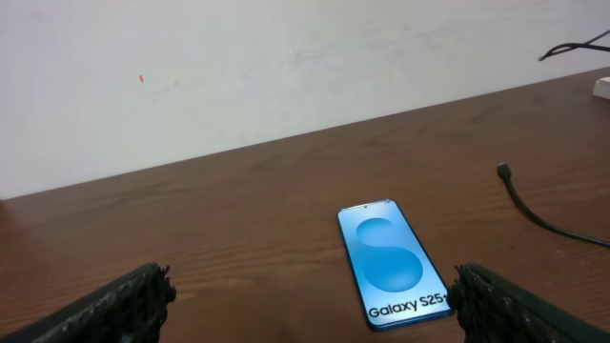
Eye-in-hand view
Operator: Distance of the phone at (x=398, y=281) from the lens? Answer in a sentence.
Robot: The phone at (x=398, y=281) is at a depth of 27.6 cm.
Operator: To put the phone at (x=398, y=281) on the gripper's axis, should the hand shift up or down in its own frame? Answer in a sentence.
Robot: To aim directly at the phone at (x=398, y=281), the end effector must shift, in its own frame, down.
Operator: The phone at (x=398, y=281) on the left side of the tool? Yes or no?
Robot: No
